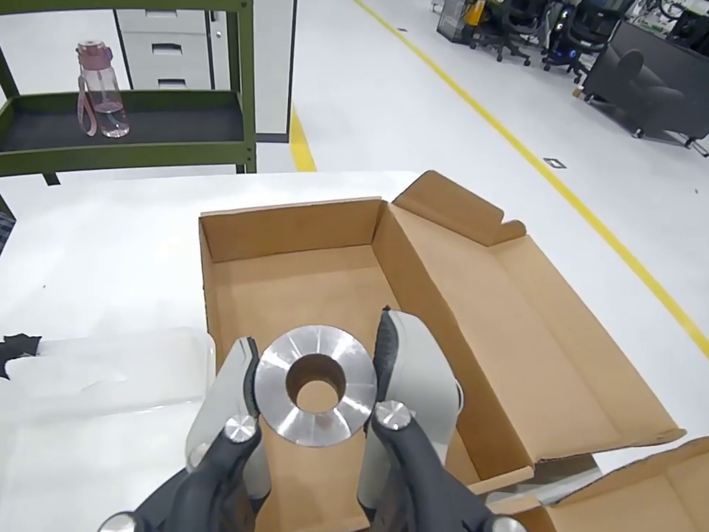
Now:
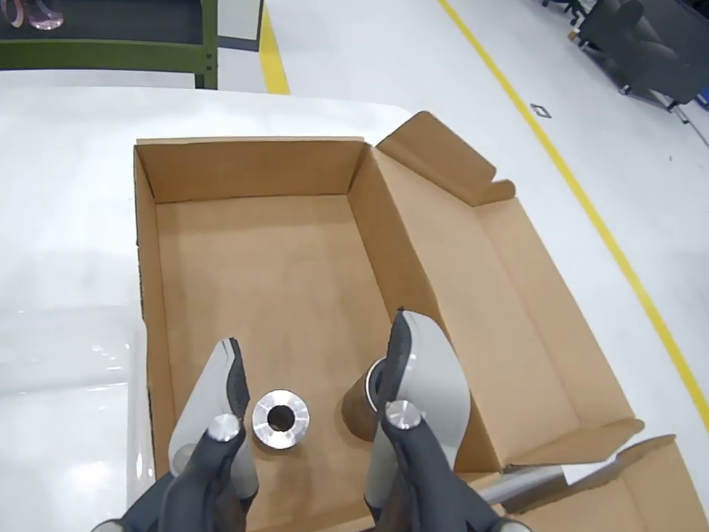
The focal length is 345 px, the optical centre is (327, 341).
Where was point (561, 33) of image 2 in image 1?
[565, 92]
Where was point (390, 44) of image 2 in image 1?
[404, 123]
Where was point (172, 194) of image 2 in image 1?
[226, 254]
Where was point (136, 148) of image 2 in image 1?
[200, 219]
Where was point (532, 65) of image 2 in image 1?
[540, 123]
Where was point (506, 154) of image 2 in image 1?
[523, 204]
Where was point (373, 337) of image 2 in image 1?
hidden
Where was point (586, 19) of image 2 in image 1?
[588, 76]
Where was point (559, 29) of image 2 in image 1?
[563, 89]
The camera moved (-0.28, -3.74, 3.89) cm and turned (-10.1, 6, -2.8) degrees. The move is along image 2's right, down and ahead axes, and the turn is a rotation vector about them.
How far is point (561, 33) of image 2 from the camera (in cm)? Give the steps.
Same point in image 1: (565, 92)
Lens distortion: too large to triangulate
Depth ≈ 279.7 cm
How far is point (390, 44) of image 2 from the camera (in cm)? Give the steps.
Same point in image 1: (404, 123)
Lens distortion: too large to triangulate
Depth ≈ 183.3 cm
